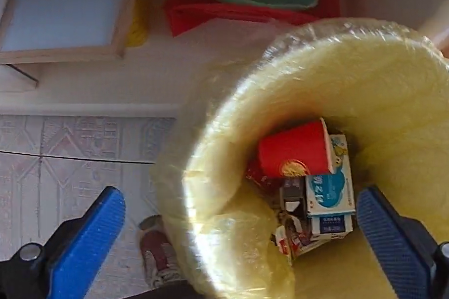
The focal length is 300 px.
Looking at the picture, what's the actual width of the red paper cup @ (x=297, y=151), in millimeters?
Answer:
Around 59 millimeters, I'd say.
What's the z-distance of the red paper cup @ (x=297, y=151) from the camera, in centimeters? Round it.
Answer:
It's 36 centimeters away.
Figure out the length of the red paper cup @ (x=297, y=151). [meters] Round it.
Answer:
Maybe 0.09 meters.
